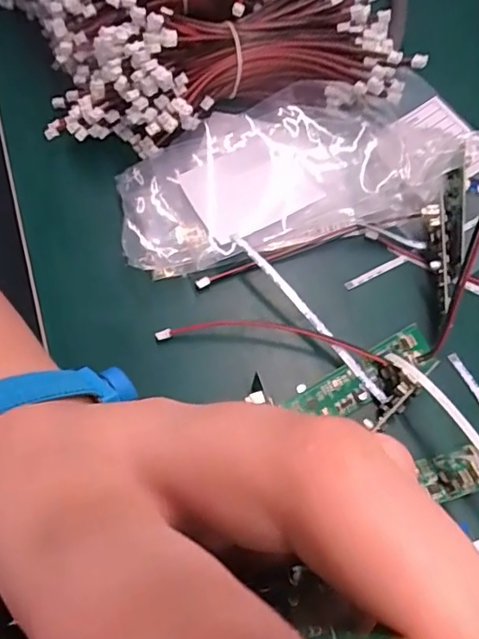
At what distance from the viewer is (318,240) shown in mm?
314

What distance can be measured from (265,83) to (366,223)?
0.102 m

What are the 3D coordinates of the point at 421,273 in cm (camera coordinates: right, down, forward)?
(10.0, -2.5, 31.7)

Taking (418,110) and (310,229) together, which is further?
(418,110)

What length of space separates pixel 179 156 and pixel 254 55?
0.072 meters

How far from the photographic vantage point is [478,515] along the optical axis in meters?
0.257

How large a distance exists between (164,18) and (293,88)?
7.8 centimetres

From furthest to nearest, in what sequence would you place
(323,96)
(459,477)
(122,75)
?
(323,96) > (122,75) > (459,477)

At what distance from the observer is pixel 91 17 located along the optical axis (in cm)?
32.7

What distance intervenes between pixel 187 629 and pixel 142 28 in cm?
30.8

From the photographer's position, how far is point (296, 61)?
1.075 ft

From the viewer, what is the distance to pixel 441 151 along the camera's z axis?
312 millimetres

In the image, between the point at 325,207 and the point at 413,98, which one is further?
the point at 413,98

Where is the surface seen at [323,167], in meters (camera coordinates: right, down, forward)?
(0.046, -0.083, 0.319)

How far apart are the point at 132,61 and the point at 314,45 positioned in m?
0.102

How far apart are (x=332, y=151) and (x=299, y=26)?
0.074 metres

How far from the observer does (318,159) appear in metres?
0.320

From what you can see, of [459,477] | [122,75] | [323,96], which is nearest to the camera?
[459,477]

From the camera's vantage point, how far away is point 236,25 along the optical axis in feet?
1.076

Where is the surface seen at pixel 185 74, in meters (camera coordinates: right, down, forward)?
(-0.029, -0.131, 0.311)

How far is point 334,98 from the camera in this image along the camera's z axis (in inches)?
13.09

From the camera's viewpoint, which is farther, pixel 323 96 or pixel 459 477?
pixel 323 96

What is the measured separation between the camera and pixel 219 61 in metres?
0.320
